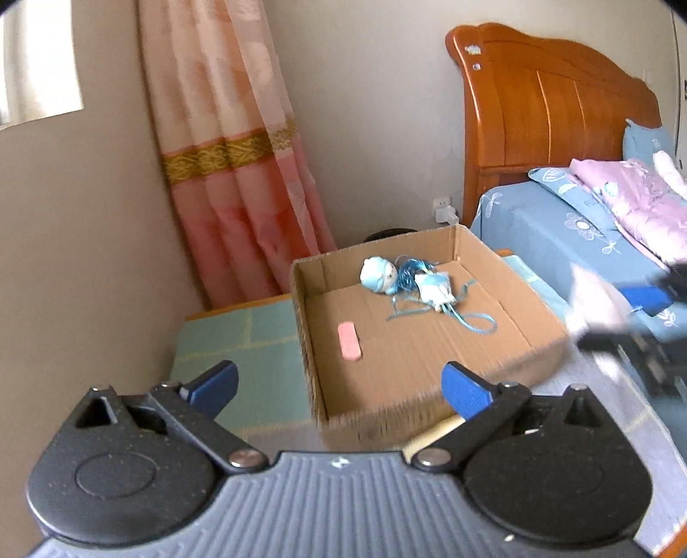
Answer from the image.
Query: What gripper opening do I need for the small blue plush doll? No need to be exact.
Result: Around 2 inches across.
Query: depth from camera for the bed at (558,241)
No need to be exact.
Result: The bed sits about 28 inches away.
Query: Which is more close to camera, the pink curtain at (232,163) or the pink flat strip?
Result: The pink flat strip is nearer.
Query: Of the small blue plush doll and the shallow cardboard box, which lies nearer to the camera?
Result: The shallow cardboard box is the nearer one.
